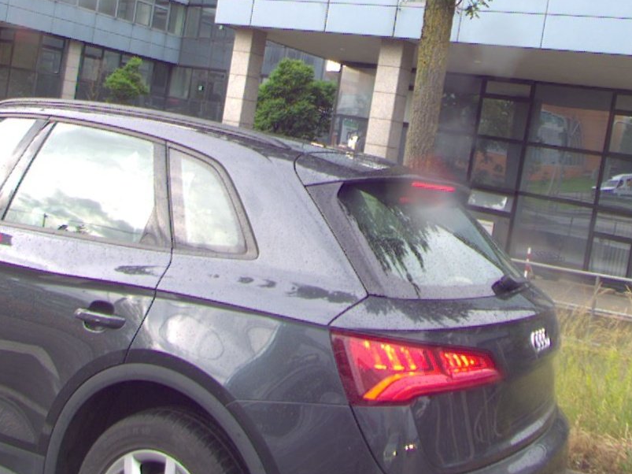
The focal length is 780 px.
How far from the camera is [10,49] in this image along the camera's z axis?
134ft

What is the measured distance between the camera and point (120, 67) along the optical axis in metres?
41.1

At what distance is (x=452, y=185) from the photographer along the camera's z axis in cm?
308

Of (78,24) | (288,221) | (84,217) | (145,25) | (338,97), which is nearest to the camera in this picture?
(288,221)

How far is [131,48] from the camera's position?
40.8 meters

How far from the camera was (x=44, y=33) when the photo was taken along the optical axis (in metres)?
36.7

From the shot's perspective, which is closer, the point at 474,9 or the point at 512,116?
the point at 474,9

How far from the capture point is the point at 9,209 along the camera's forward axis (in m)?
2.92

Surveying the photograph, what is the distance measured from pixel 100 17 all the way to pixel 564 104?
24.9m

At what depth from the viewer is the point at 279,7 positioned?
838 inches

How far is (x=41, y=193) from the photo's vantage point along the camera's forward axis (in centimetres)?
306

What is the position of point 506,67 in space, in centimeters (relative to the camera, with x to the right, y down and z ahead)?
(533, -459, 2154)

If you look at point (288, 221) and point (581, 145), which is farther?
point (581, 145)

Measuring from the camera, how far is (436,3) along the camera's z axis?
612 cm

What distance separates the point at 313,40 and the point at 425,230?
20005 mm

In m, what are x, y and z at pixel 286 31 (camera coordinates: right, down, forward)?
(-0.86, -5.58, 21.54)

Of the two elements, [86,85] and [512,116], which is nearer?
[512,116]

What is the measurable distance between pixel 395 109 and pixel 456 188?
17.4 m

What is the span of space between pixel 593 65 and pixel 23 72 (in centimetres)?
2849

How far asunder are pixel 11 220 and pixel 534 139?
74.2ft

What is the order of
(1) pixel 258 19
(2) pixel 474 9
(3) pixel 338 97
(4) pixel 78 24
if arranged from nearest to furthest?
(2) pixel 474 9 < (1) pixel 258 19 < (3) pixel 338 97 < (4) pixel 78 24

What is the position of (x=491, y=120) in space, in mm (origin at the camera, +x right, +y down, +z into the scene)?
(5862, -3748, 25822)

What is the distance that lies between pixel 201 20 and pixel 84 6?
282 inches
